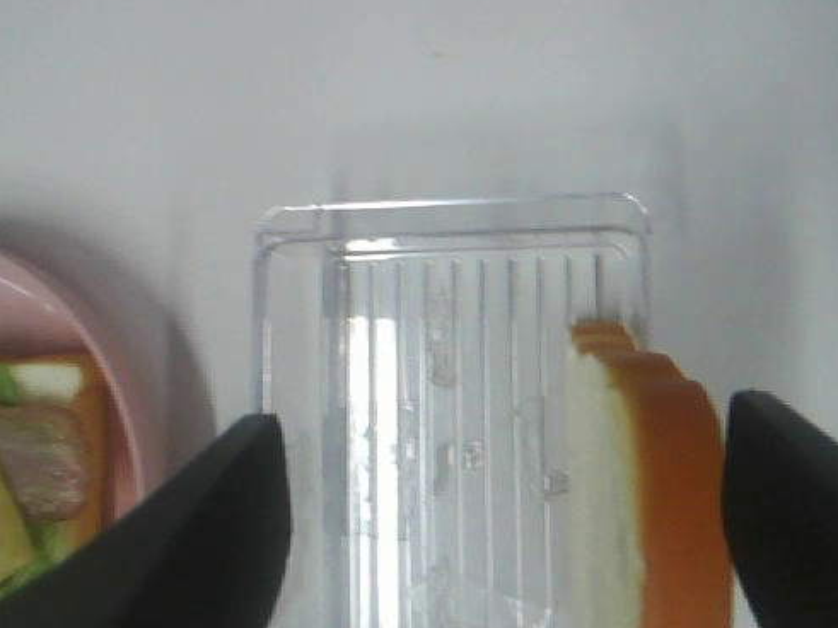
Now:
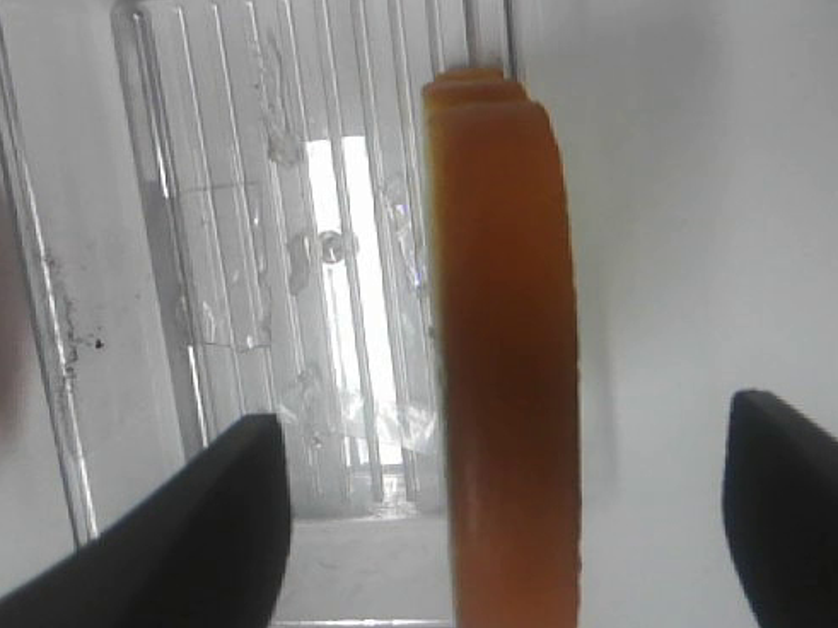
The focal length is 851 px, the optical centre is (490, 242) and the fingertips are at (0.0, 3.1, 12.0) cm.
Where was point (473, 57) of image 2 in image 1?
[598, 310]
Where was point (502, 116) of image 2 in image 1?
[674, 391]
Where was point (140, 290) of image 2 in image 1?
[312, 485]
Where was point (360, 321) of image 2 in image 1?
[489, 523]
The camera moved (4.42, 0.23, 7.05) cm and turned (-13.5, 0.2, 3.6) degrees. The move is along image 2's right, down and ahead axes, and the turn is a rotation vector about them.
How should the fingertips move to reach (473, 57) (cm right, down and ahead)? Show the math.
Match in image 1: (598, 310)
Lens distortion: small
With the camera's turn undone = (598, 310) rotated by (13.5, -0.2, -3.6) degrees = (594, 101)
Parallax in x = 594 - 473 = 121 px
Pixels from centre = 594 - 490 = 104 px
Depth = (focal length * move right - pixels from centre * move ahead) / parallax = (851 * 4.42 - 104 * 7.05) / 121 = (3761.42 - 733.2) / 121 = 3028.22 / 121 = 25.0 cm
Right of the camera = (x - centre x) * depth / focal length = (473 - 490) * 25.0 / 851 = -0.5 cm
Down from the camera = (y - centre y) * depth / focal length = (57 - 242) * 25.0 / 851 = -5.4 cm
From the fingertips = (right, down, depth) - fingertips = (-0.5, -5.4, 25.0) - (0.0, 3.1, 12.0) = (-0.5, -8.5, 13.0) cm
Between the fingers? no
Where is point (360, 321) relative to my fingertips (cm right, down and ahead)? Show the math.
Match in image 1: (489, 523)
Lens distortion: small
With the camera's turn undone = (489, 523) rotated by (13.5, -0.2, -3.6) degrees = (497, 313)
Parallax in x = 497 - 360 = 137 px
Pixels from centre = 497 - 490 = 7 px
Depth = (focal length * move right - pixels from centre * move ahead) / parallax = (851 * 4.42 - 7 * 7.05) / 137 = (3761.42 - 49.35) / 137 = 3712.07 / 137 = 27.1 cm
Right of the camera = (x - centre x) * depth / focal length = (360 - 490) * 27.1 / 851 = -4.1 cm
Down from the camera = (y - centre y) * depth / focal length = (321 - 242) * 27.1 / 851 = 2.5 cm
From the fingertips = (right, down, depth) - fingertips = (-4.1, 2.5, 27.1) - (0.0, 3.1, 12.0) = (-4.1, -0.6, 15.1) cm
Between the fingers? no
